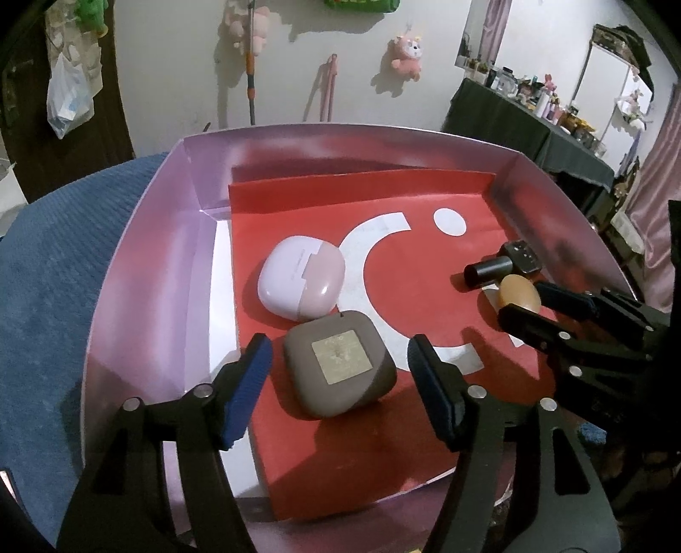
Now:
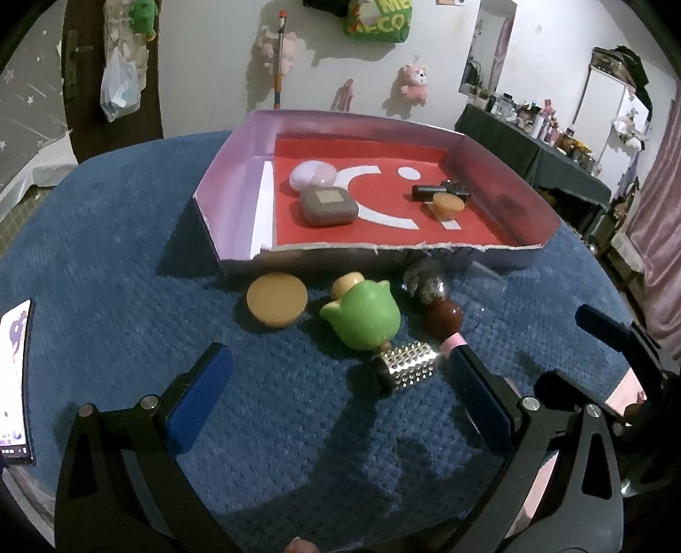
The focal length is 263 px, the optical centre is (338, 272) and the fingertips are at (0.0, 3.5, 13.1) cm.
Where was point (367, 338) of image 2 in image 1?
out of view
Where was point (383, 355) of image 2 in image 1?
out of view
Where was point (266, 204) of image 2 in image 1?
[224, 336]
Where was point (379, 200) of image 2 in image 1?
[416, 302]
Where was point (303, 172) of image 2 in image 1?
[284, 280]
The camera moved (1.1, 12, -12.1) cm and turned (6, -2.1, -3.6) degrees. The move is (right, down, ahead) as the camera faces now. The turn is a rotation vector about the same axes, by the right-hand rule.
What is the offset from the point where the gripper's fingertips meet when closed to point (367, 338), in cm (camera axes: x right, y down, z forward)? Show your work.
Same point in image 1: out of view, so can't triangulate
Depth ≈ 14.2 cm
Right of the camera = (x - centre x) · depth / focal length = (367 - 338) · 14.2 / 263 = 1.6 cm
Down from the camera = (y - centre y) · depth / focal length = (338 - 272) · 14.2 / 263 = 3.6 cm
Offset = (right, down, depth) - fingertips = (1.6, 3.6, 14.2) - (0.0, 3.5, 13.1) = (1.6, 0.1, 1.1) cm
Would closing now pinch that exact spot? maybe
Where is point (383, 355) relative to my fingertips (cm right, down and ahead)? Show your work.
Same point in image 1: out of view, so can't triangulate
Depth ≈ 13.7 cm
Right of the camera ≈ 2.5 cm
Down from the camera ≈ 4.5 cm
Offset = (right, down, depth) - fingertips = (2.5, 4.5, 13.7) - (0.0, 3.5, 13.1) = (2.5, 1.0, 0.6) cm
Would closing now pinch that exact spot? maybe
